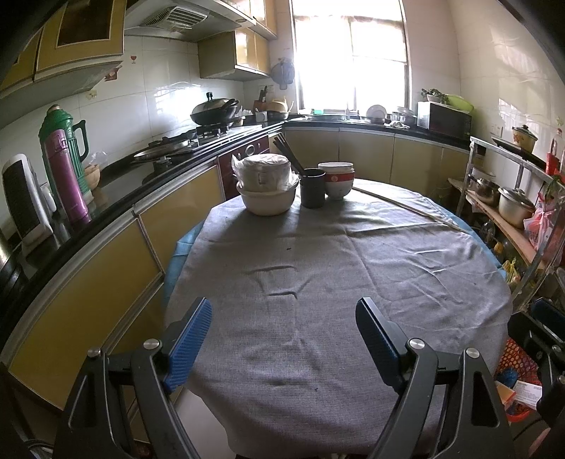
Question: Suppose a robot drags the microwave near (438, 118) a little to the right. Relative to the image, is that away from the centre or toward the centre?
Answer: Away from the centre

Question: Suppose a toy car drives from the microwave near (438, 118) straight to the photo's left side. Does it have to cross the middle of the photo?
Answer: Yes

